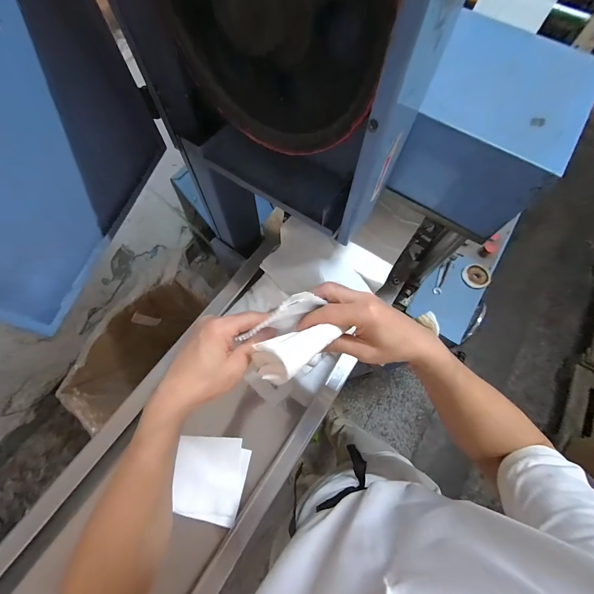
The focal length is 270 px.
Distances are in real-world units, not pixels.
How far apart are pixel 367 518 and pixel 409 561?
4.03 inches

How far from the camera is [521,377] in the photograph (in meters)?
1.602

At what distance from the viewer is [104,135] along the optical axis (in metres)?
0.422

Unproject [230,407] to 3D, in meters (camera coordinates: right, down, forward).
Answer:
(-0.183, 0.306, 0.762)

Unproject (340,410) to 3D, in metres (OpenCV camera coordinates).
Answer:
(0.211, 0.551, 1.337)

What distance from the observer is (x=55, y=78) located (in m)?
0.346

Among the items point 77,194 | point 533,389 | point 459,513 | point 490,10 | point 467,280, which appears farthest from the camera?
point 533,389

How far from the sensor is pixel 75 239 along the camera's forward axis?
1.562ft

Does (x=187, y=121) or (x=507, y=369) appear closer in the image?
(x=187, y=121)

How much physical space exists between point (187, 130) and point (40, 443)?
170.8 cm

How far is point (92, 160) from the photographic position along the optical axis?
41.7cm

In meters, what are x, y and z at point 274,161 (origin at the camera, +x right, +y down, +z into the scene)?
(-0.044, -0.273, 0.554)

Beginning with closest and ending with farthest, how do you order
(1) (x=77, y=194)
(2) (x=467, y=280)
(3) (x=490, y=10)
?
(1) (x=77, y=194) → (2) (x=467, y=280) → (3) (x=490, y=10)

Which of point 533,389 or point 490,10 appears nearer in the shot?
point 490,10

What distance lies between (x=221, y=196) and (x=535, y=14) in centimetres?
125.1

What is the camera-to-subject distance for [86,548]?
25.0cm

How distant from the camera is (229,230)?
30.13 inches

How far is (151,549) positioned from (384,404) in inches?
53.83

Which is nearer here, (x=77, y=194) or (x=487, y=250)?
(x=77, y=194)

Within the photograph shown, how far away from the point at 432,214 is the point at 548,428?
1.806m

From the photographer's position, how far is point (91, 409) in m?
0.691

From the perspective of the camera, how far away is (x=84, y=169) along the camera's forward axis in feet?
1.345
